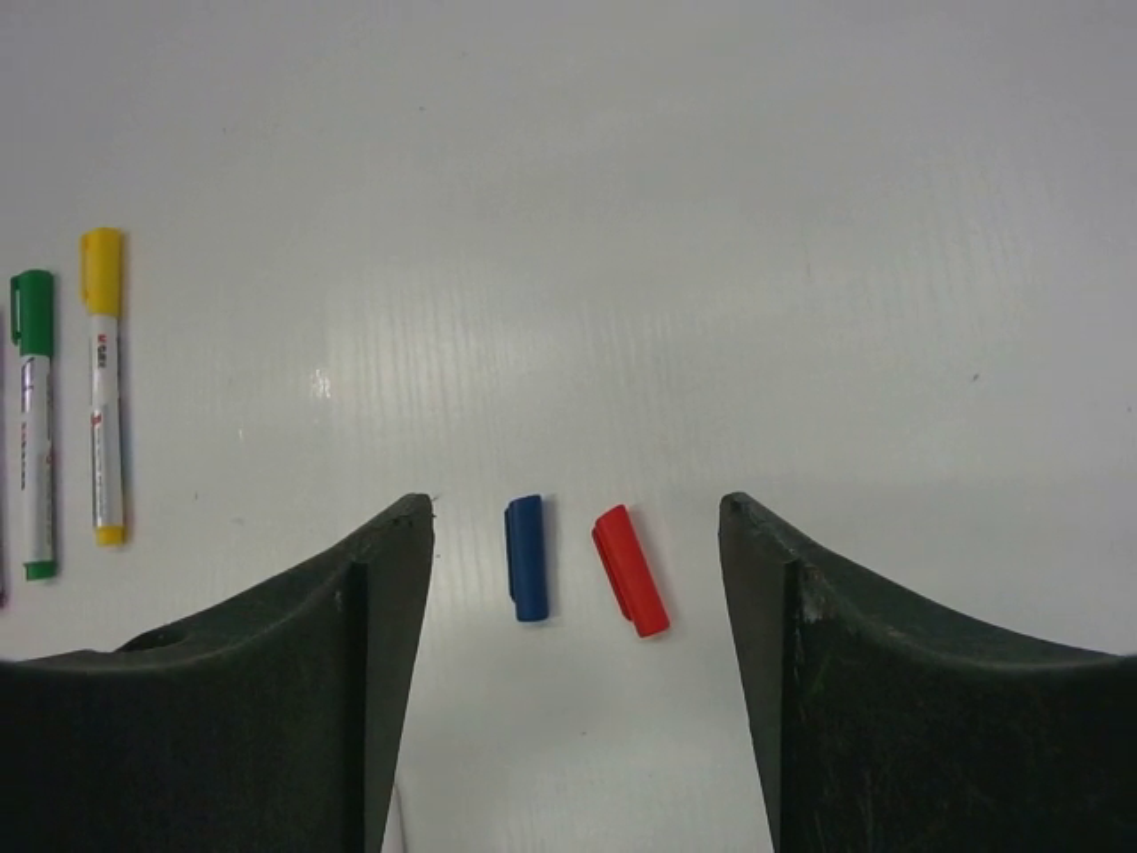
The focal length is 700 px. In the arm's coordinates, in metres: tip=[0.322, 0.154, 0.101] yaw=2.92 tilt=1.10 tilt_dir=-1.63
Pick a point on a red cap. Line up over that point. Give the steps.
Red cap: at (613, 534)
Where the gripper would land: (655, 528)
Error right in the image ≈ -0.012 m
Error up in the image ≈ -0.002 m
Image right, in the arm's axes = (cos(yaw), sin(yaw)) = (cos(2.92), sin(2.92)) = (-0.976, 0.220)
Image up, in the arm's axes = (-sin(yaw), cos(yaw)) = (-0.220, -0.976)
Move = error right × image right + error up × image up = -0.012 × (-0.976, 0.220) + (-0.002) × (-0.220, -0.976) = (0.012, -0.001) m
Goal = tip + move = (0.322, 0.154) + (0.012, -0.001) = (0.334, 0.153) m
Length of the move = √(0.012² + (-0.001)²) = 0.012 m
Lined up already (within 0.02 m)? 0.012 < 0.02, so yes
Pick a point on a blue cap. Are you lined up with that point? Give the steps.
Blue cap: at (523, 514)
Where the gripper would land: (655, 528)
Error right in the image ≈ -0.042 m
Error up in the image ≈ 0.006 m
Image right, in the arm's axes = (cos(yaw), sin(yaw)) = (cos(2.92), sin(2.92)) = (-0.976, 0.220)
Image up, in the arm's axes = (-sin(yaw), cos(yaw)) = (-0.220, -0.976)
Move = error right × image right + error up × image up = -0.042 × (-0.976, 0.220) + 0.006 × (-0.220, -0.976) = (0.040, -0.015) m
Goal = tip + move = (0.322, 0.154) + (0.040, -0.015) = (0.362, 0.139) m
Length of the move = √(0.040² + (-0.015)²) = 0.043 m
Lined up (within 0.02 m)? 0.043 ≥ 0.02, so no
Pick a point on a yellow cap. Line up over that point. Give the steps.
Yellow cap: at (100, 247)
Where the gripper would land: (655, 528)
Error right in the image ≈ -0.241 m
Error up in the image ≈ 0.126 m
Image right, in the arm's axes = (cos(yaw), sin(yaw)) = (cos(2.92), sin(2.92)) = (-0.976, 0.220)
Image up, in the arm's axes = (-sin(yaw), cos(yaw)) = (-0.220, -0.976)
Move = error right × image right + error up × image up = -0.241 × (-0.976, 0.220) + 0.126 × (-0.220, -0.976) = (0.207, -0.176) m
Goal = tip + move = (0.322, 0.154) + (0.207, -0.176) = (0.529, -0.022) m
Length of the move = √(0.207² + (-0.176)²) = 0.272 m
Lined up already (within 0.02 m)? 0.272 ≥ 0.02, so no
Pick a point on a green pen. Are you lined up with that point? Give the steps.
Green pen: at (32, 288)
Where the gripper would land: (655, 528)
Error right in the image ≈ -0.279 m
Error up in the image ≈ 0.113 m
Image right, in the arm's axes = (cos(yaw), sin(yaw)) = (cos(2.92), sin(2.92)) = (-0.976, 0.220)
Image up, in the arm's axes = (-sin(yaw), cos(yaw)) = (-0.220, -0.976)
Move = error right × image right + error up × image up = -0.279 × (-0.976, 0.220) + 0.113 × (-0.220, -0.976) = (0.247, -0.172) m
Goal = tip + move = (0.322, 0.154) + (0.247, -0.172) = (0.569, -0.018) m
Length of the move = √(0.247² + (-0.172)²) = 0.301 m
Lined up (within 0.02 m)? 0.301 ≥ 0.02, so no
